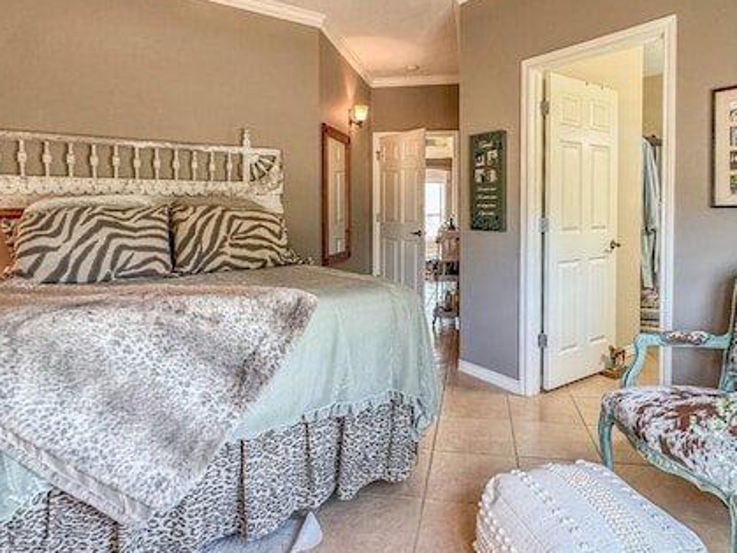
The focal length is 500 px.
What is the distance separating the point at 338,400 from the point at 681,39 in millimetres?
2230

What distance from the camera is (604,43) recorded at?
2527 millimetres

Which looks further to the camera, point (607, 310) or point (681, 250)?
point (607, 310)

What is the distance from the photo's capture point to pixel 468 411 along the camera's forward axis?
9.82 feet

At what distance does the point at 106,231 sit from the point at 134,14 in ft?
5.42

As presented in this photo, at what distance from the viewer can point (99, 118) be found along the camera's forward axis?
131 inches

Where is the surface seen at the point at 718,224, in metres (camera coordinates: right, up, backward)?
(1.57, 0.23, -2.06)

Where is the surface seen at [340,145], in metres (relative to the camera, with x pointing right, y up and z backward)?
(-0.24, 1.24, -4.76)

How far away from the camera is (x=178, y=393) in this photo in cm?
161

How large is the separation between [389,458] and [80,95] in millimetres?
2818

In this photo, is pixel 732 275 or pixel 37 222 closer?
pixel 732 275

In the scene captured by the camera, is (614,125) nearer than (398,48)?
Yes

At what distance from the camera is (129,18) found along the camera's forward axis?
3350 millimetres

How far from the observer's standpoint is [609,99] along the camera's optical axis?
11.1 ft

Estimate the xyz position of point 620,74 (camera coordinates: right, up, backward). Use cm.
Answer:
(186, 148, -345)

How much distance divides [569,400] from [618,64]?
7.92ft

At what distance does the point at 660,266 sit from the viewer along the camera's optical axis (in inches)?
91.6

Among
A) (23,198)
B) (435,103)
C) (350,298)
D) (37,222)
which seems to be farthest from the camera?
(435,103)

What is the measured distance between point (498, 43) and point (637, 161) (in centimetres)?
147

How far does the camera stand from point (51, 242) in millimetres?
2492

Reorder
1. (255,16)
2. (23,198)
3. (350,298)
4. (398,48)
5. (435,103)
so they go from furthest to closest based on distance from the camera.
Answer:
1. (435,103)
2. (398,48)
3. (255,16)
4. (23,198)
5. (350,298)

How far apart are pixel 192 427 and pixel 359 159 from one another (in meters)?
4.15

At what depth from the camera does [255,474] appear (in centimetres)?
182
